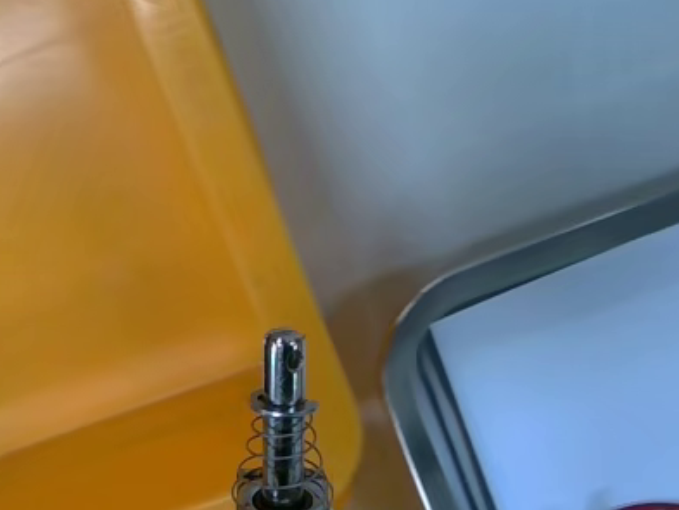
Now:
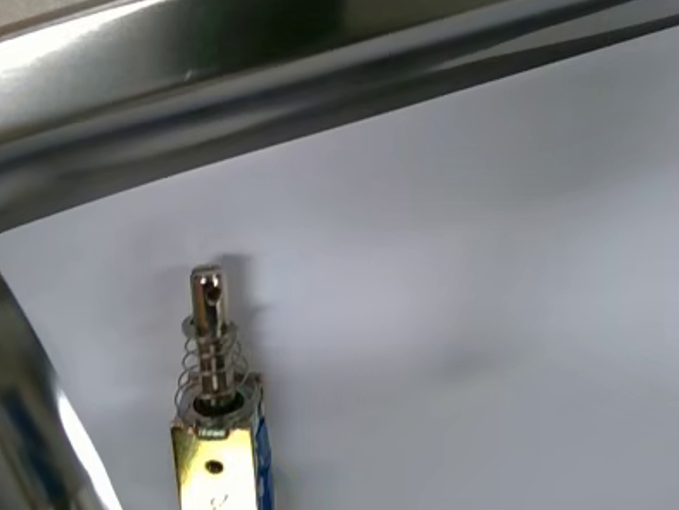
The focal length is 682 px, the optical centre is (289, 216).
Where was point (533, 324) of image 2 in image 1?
[659, 340]
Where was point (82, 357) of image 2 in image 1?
[460, 373]
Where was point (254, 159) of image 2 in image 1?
[536, 281]
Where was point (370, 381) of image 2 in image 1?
[587, 373]
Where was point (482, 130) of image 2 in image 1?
[631, 259]
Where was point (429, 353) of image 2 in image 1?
[613, 358]
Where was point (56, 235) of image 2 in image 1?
[453, 321]
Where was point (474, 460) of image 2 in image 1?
[637, 408]
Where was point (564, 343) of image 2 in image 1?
[674, 348]
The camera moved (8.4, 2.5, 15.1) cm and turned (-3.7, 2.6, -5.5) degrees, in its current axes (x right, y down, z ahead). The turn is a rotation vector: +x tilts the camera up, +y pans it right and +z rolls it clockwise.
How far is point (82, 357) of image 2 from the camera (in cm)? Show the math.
Same point in image 1: (460, 373)
Lens distortion: small
With the camera's turn undone = (460, 373) rotated by (3.7, -2.6, 5.5) degrees = (412, 340)
Shift in x = 412 - 82 = 330 px
Pixels from centre = 412 - 289 = 123 px
Depth = (focal length · move right - pixels from centre · move ahead) / shift = (682 · 8.4 - 123 · 15.1) / 330 = (5728.8 - 1857.3) / 330 = 3871.5 / 330 = 11.7 cm
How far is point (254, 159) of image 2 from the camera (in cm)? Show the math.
Same point in image 1: (536, 281)
Lens distortion: small
With the camera's turn undone = (536, 281) rotated by (3.7, -2.6, 5.5) degrees = (495, 258)
Shift in x = 495 - 254 = 241 px
Pixels from centre = 495 - 289 = 206 px
Depth = (focal length · move right - pixels from centre · move ahead) / shift = (682 · 8.4 - 206 · 15.1) / 241 = (5728.8 - 3110.6) / 241 = 2618.2 / 241 = 10.9 cm
